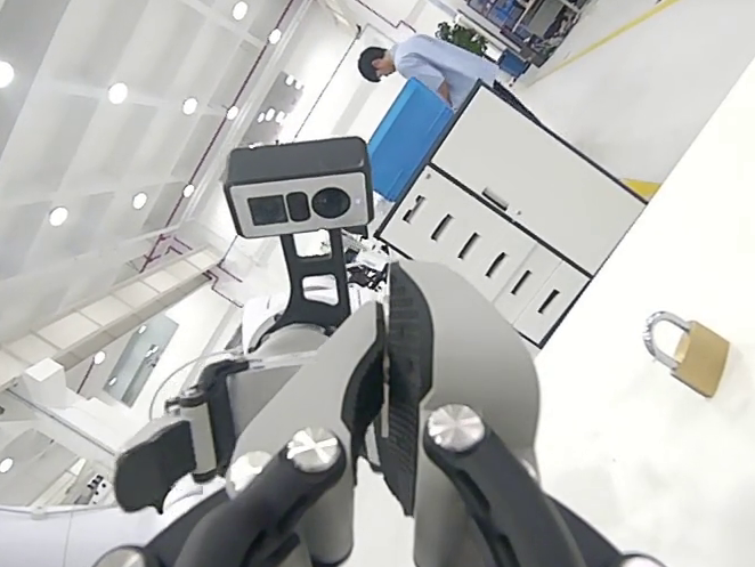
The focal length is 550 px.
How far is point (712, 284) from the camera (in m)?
0.439
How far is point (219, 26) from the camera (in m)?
5.690
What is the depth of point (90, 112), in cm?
464.6
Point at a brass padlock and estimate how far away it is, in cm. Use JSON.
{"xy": [700, 357], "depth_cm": 37.9}
